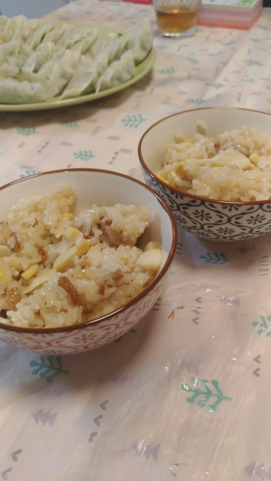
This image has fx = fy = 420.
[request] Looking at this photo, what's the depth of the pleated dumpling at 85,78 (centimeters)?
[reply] 49.1 centimeters
